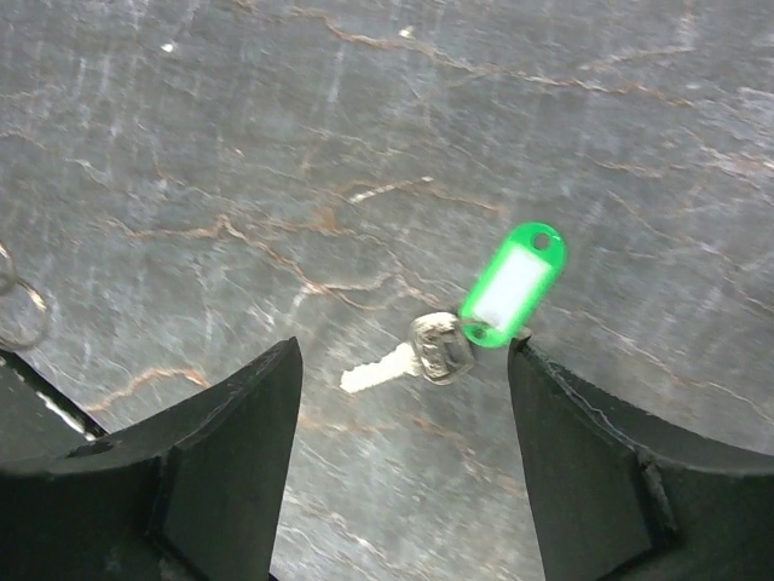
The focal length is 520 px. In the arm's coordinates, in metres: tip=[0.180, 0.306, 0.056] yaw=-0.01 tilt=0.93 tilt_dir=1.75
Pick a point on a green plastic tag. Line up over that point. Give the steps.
Green plastic tag: pixel (524, 269)
Going straight down, the gripper lands at: (436, 340)
Gap right in the picture ≈ 0.032 m
Gap up in the picture ≈ 0.025 m
Picture right, in the arm's axes = (cos(yaw), sin(yaw)) = (cos(-0.01), sin(-0.01)) = (1.000, -0.010)
Picture up, in the arm's axes = (-sin(yaw), cos(yaw)) = (0.010, 1.000)
Move = gap right × picture right + gap up × picture up = 0.032 × (1.000, -0.010) + 0.025 × (0.010, 1.000) = (0.032, 0.025) m
Target = tip + move = (0.180, 0.306) + (0.032, 0.025) = (0.212, 0.331) m
Length of the move = √(0.032² + 0.025²) = 0.041 m
Lined up before moving (within 0.02 m)? 0.041 ≥ 0.02, so no
